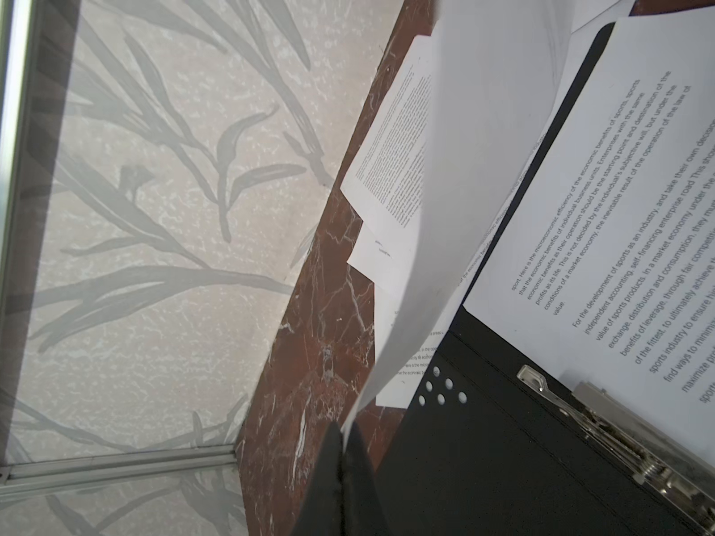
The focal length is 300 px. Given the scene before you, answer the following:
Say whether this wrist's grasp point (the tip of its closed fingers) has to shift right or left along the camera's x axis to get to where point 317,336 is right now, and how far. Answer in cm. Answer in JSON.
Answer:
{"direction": "left", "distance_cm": 5.5}

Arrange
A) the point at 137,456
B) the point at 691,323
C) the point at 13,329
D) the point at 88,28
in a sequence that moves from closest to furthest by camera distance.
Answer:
the point at 691,323, the point at 88,28, the point at 13,329, the point at 137,456

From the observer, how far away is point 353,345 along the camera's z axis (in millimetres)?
371

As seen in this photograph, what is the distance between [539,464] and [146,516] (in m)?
0.657

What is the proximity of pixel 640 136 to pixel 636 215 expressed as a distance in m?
0.047

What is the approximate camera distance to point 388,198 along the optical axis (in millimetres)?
371

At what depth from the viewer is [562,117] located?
0.226 meters

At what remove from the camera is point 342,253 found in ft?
1.415

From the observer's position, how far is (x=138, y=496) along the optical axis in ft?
1.754

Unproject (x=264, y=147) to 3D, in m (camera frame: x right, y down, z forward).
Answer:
(-0.144, -0.174, 0.458)

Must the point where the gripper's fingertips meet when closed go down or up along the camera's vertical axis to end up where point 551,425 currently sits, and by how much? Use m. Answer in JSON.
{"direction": "down", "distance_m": 0.042}

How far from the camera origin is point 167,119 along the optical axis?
389mm

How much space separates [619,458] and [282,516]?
426 millimetres

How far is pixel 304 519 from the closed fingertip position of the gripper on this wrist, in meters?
0.035

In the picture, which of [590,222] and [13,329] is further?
[13,329]

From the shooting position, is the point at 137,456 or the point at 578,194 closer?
the point at 578,194

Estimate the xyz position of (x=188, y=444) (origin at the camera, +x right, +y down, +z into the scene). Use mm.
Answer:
(-357, 347, 617)

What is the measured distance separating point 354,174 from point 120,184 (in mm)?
322

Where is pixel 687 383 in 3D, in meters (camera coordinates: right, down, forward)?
(0.162, 0.053, 0.155)

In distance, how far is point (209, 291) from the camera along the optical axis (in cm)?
50.9

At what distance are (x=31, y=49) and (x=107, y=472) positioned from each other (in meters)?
0.617

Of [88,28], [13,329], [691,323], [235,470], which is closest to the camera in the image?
[691,323]

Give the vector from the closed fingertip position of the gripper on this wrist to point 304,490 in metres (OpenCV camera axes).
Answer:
(-0.066, 0.224, 0.299)

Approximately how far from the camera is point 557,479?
7.37 inches

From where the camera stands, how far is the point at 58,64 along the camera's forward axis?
32.3 centimetres

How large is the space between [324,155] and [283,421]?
41.1cm

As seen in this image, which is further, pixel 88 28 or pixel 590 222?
pixel 88 28
